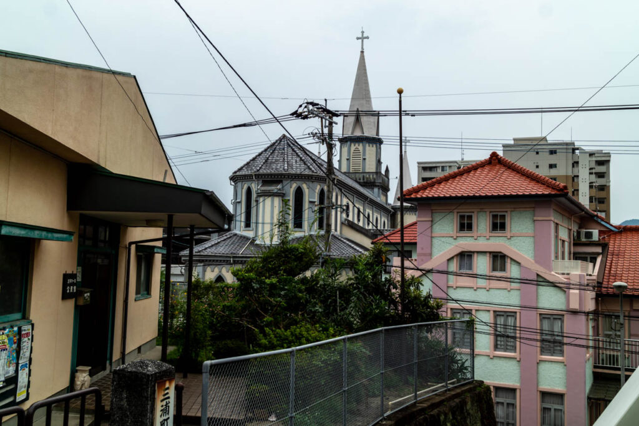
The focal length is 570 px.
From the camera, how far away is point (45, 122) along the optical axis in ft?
27.5

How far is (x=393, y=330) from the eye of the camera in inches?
430

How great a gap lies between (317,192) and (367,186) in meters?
25.9

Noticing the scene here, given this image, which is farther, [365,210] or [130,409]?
[365,210]

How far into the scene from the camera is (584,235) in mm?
31844

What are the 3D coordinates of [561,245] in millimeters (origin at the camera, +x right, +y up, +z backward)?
(12072, -1604, -28469)

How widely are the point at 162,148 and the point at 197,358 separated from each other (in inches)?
246

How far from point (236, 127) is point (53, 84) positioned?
14158 millimetres

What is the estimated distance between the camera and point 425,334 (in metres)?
12.8

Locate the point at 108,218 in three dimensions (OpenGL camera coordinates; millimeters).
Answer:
(-4501, -127, -12188)

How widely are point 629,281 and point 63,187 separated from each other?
28.0m

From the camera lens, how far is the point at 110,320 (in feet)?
43.2

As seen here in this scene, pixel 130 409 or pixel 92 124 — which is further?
pixel 92 124

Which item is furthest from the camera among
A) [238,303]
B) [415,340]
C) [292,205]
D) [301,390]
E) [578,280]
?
[292,205]

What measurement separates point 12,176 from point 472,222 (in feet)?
76.6

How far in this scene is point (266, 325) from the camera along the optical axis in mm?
13922

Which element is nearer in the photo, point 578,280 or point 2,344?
point 2,344

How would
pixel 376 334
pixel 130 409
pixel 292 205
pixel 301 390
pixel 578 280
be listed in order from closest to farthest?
pixel 130 409 → pixel 301 390 → pixel 376 334 → pixel 578 280 → pixel 292 205

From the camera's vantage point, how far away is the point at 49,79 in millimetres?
8570

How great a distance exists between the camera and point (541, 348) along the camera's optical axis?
26.3m

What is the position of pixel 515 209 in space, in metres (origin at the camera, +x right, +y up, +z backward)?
(9.33, 0.16, -27.20)

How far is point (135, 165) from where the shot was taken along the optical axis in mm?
13633

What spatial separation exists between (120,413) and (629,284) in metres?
29.0
